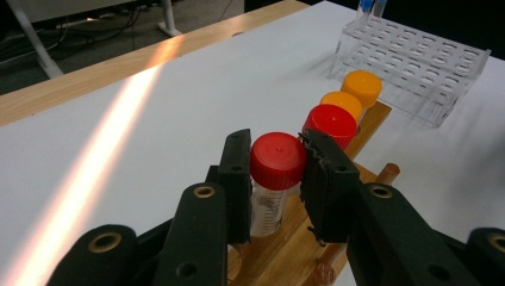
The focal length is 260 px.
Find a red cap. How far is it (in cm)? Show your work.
Position in the image: (278, 151)
Edge pixels: (278, 132), (278, 190)
Apparent size = 190 - 132 = 58 px
Real size ≈ 2.1 cm
Distance from the camera = focal length * real size / apparent size = 260 * 2.1 / 58 = 9.4 cm
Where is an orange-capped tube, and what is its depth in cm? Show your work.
Position in the image: (338, 98)
Edge pixels: (326, 94), (361, 112)
Apparent size = sqrt((361 - 326)^2 + (112 - 94)^2) = 39 px
Real size ≈ 1.9 cm
Distance from the camera = focal length * real size / apparent size = 260 * 1.9 / 39 = 12.7 cm
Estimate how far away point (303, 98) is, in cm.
33.7
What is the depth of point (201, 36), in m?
0.484
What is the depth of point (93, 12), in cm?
180.7
